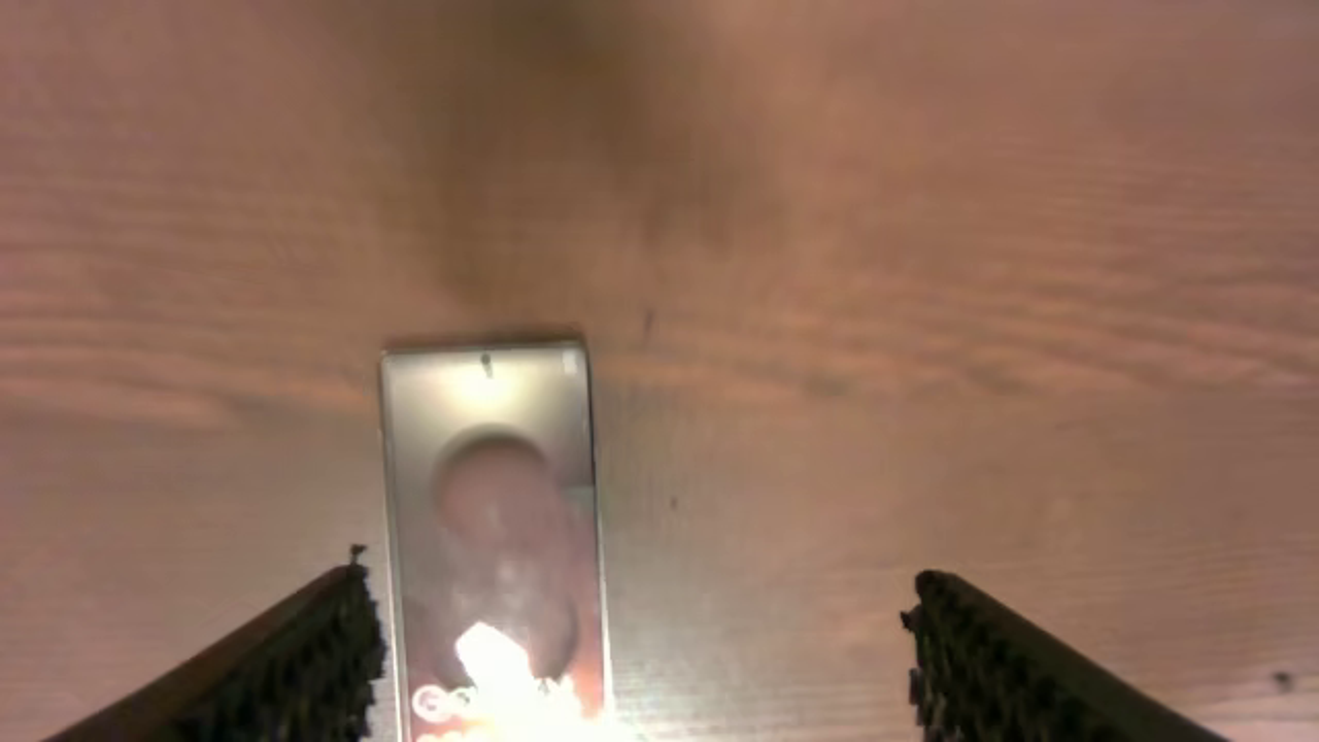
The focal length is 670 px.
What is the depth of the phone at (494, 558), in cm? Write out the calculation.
Actual span ≈ 13.5 cm
Endpoints: (481, 345), (503, 694)
Span in pixels = √((503 - 481)² + (694 - 345)²) = 350 px
Distance = focal length × actual span / span in pixels = 670 × 13.5 / 350 = 25.8 cm
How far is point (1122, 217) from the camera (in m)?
0.318
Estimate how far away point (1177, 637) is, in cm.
32.8
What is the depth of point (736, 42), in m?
0.277
